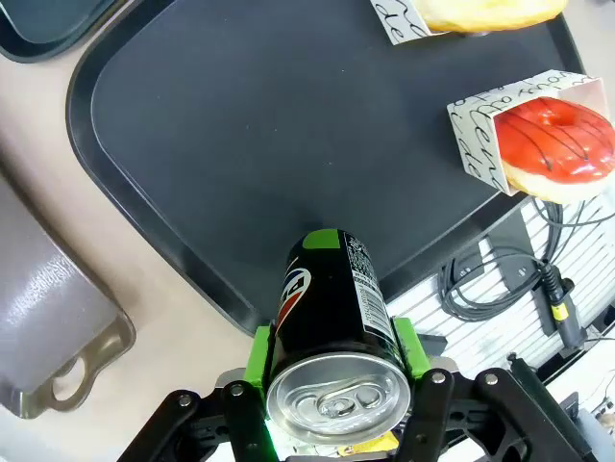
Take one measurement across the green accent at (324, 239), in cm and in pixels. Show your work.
Physical span: about 1.9 cm
Opposite edges: (304, 239), (338, 239)
Span in the image = 338 - 304 = 34 px
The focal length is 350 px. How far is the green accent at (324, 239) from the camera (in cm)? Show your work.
Depth = focal length * physical span / span in the image = 350 * 1.9 / 34 = 19.6 cm
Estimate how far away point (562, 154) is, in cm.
14.6
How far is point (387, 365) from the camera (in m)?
0.106
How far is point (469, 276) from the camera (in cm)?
43.8
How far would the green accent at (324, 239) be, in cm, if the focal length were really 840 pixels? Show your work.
Depth = focal length * physical span / span in the image = 840 * 1.9 / 34 = 46.9 cm
